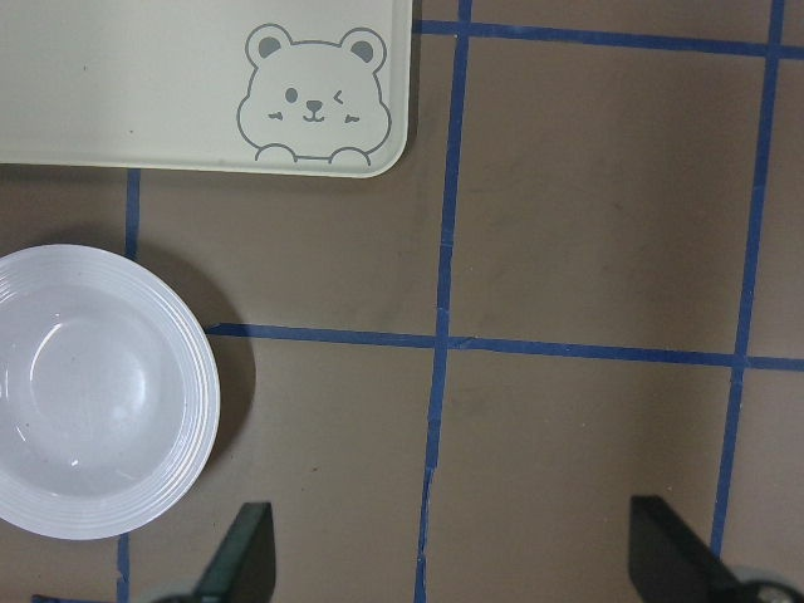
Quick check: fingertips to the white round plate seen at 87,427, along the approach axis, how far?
about 293 mm
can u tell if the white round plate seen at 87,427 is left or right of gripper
left
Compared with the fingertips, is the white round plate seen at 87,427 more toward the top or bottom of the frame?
top
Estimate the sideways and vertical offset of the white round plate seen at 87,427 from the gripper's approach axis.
263 mm left, then 69 mm down
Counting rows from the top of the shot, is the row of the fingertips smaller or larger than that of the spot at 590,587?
smaller
